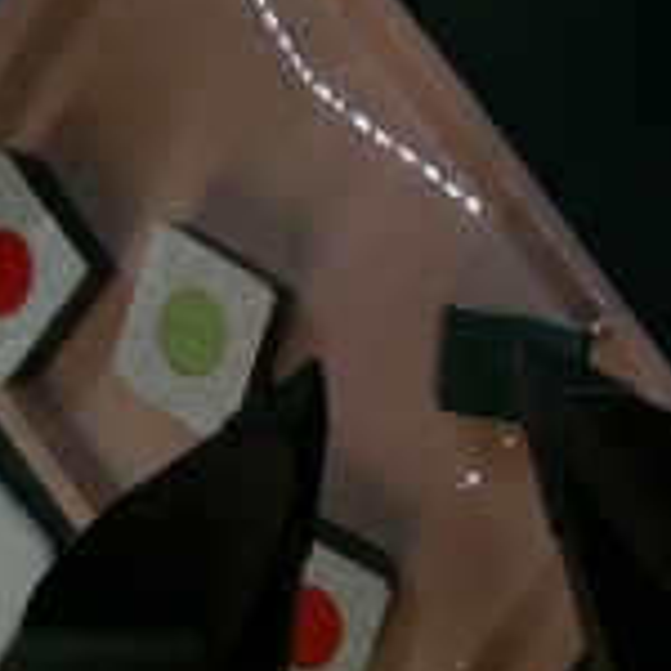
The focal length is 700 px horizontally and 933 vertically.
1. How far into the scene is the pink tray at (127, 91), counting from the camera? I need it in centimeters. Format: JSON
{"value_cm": 21.5}
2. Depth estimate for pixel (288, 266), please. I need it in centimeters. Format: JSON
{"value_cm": 21.2}
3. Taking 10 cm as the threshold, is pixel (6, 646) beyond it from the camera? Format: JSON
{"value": true}
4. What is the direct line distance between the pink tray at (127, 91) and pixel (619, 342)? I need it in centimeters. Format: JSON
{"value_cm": 15.7}
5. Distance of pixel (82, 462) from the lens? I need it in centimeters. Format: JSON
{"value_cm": 21.6}
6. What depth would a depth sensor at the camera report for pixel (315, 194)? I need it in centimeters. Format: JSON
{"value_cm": 21.1}
